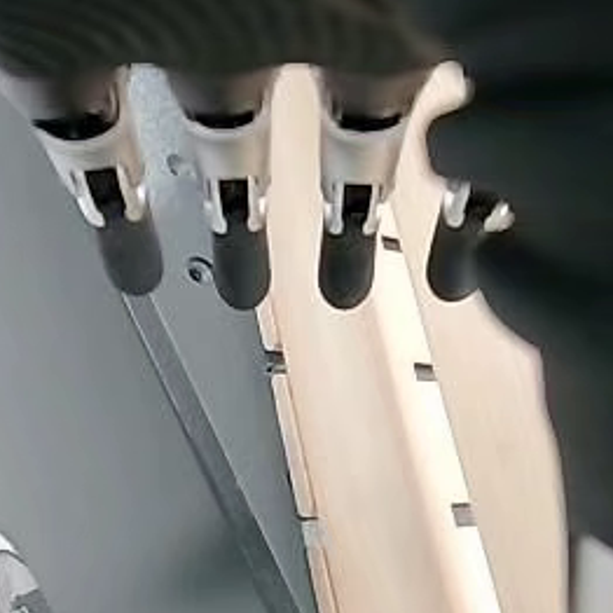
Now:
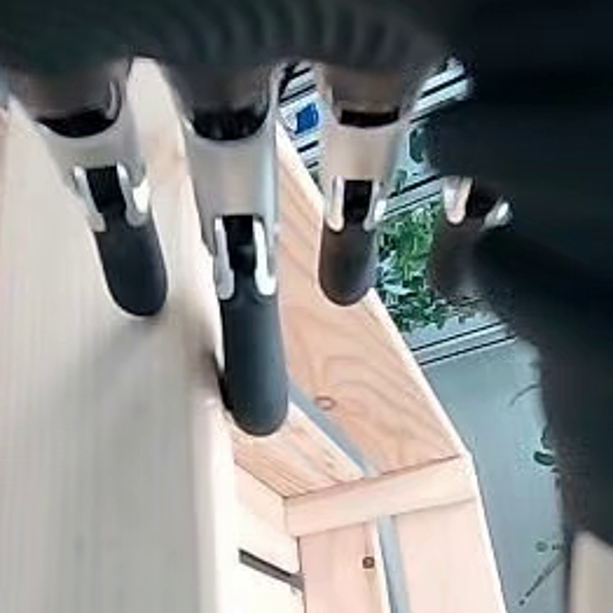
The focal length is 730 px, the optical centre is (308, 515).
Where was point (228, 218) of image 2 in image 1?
moved
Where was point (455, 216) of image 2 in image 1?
on the gripper
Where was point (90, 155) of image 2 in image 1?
on the gripper
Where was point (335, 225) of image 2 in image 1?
on the gripper
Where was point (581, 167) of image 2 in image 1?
on the gripper
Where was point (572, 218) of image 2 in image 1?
on the gripper
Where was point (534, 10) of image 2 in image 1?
on the gripper
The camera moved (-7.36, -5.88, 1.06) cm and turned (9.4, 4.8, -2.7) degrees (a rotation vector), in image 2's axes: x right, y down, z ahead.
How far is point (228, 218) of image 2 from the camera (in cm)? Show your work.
Match in image 1: it moved, so can't triangulate
Estimated depth ≈ 12.1 cm
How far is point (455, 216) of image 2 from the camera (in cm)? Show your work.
Match in image 1: it moves with the camera, so can't triangulate
Estimated depth ≈ 12.1 cm
